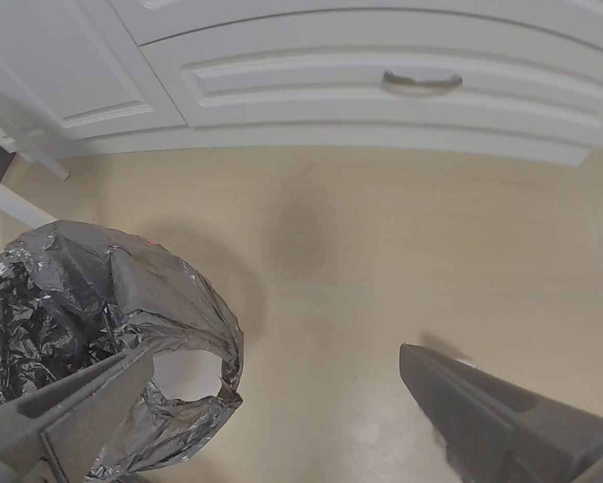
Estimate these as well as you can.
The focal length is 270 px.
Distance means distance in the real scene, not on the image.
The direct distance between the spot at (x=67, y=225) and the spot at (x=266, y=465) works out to 0.394 metres.
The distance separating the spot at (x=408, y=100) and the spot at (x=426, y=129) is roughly 0.081 metres.
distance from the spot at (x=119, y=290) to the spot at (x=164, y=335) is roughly 0.049 metres
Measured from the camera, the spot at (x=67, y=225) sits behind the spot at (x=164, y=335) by 0.035 metres.
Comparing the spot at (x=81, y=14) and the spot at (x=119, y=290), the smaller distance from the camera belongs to the spot at (x=119, y=290).
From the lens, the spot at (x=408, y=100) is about 0.356 metres away.
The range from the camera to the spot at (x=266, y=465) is 0.320 metres.
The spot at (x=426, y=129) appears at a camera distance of 0.415 metres.
